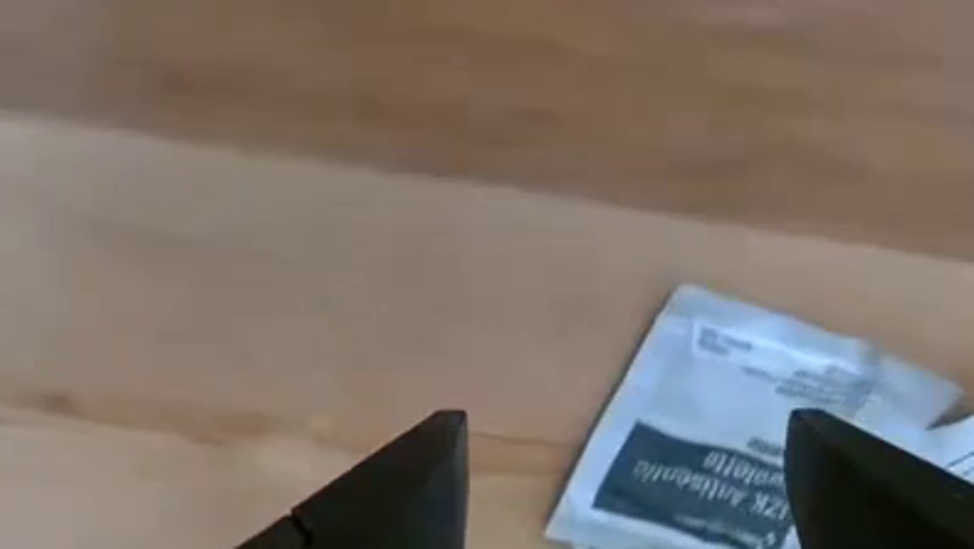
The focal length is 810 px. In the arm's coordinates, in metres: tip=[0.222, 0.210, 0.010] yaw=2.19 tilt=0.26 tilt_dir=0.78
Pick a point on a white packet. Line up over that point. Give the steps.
White packet: at (678, 478)
Where the gripper would land: (621, 338)
Offset right in the image ≈ 0.012 m
Offset up in the image ≈ -0.030 m
Image right, in the arm's axes = (cos(yaw), sin(yaw)) = (cos(2.19), sin(2.19)) = (-0.580, 0.814)
Image up, in the arm's axes = (-sin(yaw), cos(yaw)) = (-0.814, -0.580)
Move = offset right × image right + offset up × image up = 0.012 × (-0.580, 0.814) + (-0.030) × (-0.814, -0.580) = (0.017, 0.027) m
New position = tip + move = (0.222, 0.210) + (0.017, 0.027) = (0.239, 0.237) m
Length of the move = √(0.017² + 0.027²) = 0.032 m
Lined up before the move (within 0.02 m)? 0.032 ≥ 0.02, so no
